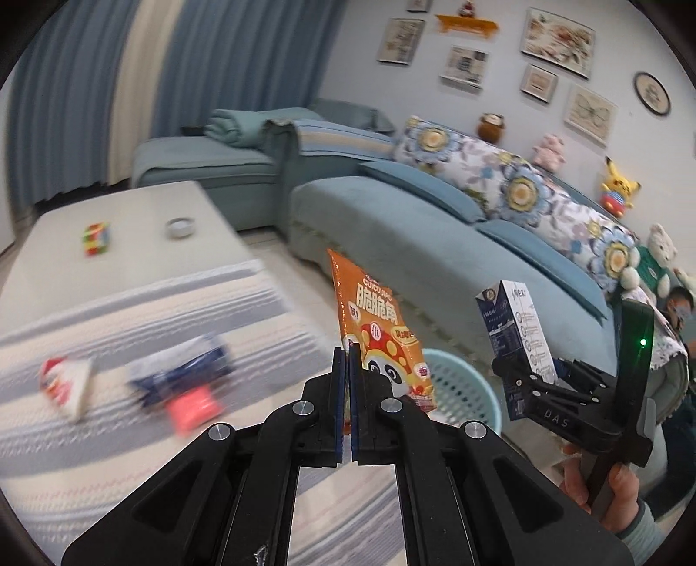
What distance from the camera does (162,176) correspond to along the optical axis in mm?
824

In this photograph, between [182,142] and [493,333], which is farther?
[182,142]

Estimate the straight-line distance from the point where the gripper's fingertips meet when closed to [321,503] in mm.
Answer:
209

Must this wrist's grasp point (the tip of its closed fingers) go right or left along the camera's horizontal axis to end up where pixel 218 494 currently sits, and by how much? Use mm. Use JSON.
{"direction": "left", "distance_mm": 32}

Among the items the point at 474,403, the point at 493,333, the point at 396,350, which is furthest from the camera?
the point at 474,403

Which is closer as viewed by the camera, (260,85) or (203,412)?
(203,412)

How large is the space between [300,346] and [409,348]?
0.809 ft

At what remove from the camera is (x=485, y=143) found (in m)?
1.112

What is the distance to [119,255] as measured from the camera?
427mm

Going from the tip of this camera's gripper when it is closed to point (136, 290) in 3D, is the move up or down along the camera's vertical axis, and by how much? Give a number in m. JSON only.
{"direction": "up", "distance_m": 0.031}

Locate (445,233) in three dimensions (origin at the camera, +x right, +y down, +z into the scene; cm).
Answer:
(34.1, -19.1, 88.4)

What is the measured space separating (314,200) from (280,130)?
46.2cm

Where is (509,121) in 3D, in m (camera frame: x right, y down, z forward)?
(0.950, -0.978, 1.135)

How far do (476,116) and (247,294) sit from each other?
5.441 ft

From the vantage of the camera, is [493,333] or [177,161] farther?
[177,161]

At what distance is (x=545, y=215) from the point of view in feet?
3.048

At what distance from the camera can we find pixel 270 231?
146.4 cm

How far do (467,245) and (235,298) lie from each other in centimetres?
75.4

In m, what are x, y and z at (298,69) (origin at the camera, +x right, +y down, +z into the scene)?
(-0.438, -1.943, 1.767)

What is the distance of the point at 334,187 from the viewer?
106.5 cm

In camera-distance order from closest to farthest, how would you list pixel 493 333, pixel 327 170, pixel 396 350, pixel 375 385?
1. pixel 375 385
2. pixel 396 350
3. pixel 493 333
4. pixel 327 170

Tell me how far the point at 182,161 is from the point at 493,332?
1251 mm

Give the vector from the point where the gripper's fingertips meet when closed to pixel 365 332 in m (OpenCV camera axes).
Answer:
(0.010, -0.010, 0.022)

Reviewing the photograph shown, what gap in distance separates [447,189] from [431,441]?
1.257 metres

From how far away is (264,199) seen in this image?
1283 millimetres

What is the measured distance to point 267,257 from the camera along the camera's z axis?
1272mm

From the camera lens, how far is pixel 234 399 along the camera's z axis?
288 mm
